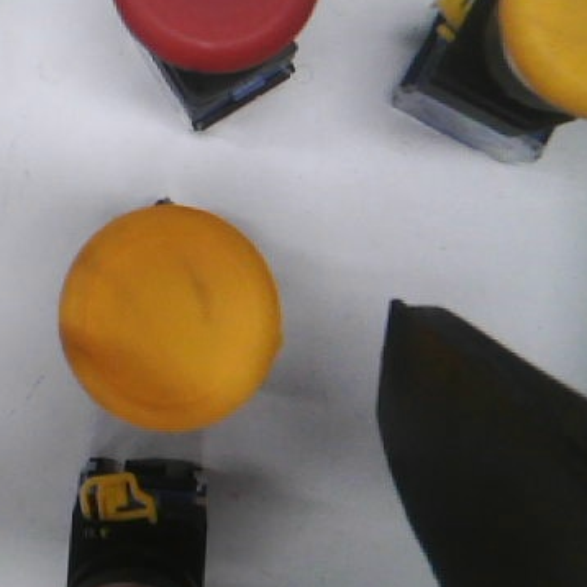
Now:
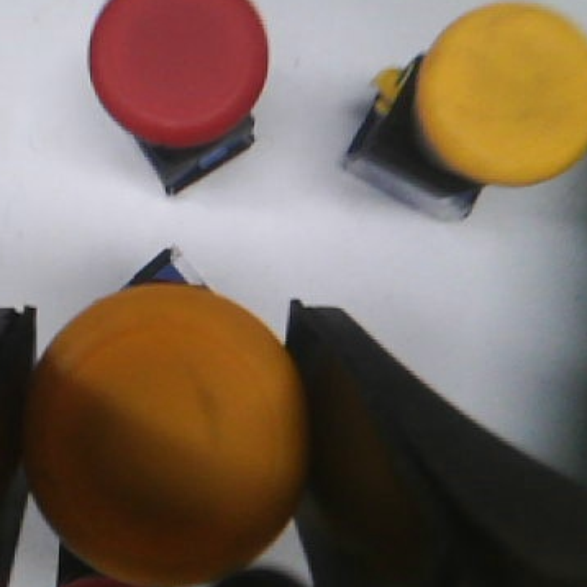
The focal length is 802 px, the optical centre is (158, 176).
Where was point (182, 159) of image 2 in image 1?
[213, 91]
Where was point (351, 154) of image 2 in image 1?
[405, 87]
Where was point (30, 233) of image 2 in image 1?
[41, 173]
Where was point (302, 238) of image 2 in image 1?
[345, 181]
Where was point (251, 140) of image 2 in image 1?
[291, 70]
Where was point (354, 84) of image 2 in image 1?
[408, 8]
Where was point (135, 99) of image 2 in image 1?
[162, 16]
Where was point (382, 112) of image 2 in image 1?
[447, 37]
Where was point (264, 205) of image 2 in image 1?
[303, 144]
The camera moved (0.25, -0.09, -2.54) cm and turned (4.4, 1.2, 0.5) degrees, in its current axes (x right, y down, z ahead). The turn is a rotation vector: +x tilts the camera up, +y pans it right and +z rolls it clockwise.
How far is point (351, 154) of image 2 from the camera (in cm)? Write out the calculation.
Match in image 1: (405, 87)
Lens distortion: small
Without the rotation = (405, 87) rotated by (-4.4, -1.2, -0.5) degrees = (385, 147)
Shift in x = 385 - 351 = 34 px
Pixels from centre = 385 - 158 = 227 px
Depth = (focal length · move right - pixels from centre · move ahead) / shift = (802 · 0.25 - 227 · (-2.54)) / 34 = (200.5 - (-576.58)) / 34 = 777.08 / 34 = 22.9 cm
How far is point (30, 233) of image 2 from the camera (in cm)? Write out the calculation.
Match in image 1: (41, 173)
Lens distortion: small
Without the rotation = (41, 173) rotated by (-4.4, -1.2, -0.5) degrees = (24, 236)
Shift in x = 24 - 30 = -6 px, too small to triangulate
Estimated depth ≈ 24.3 cm
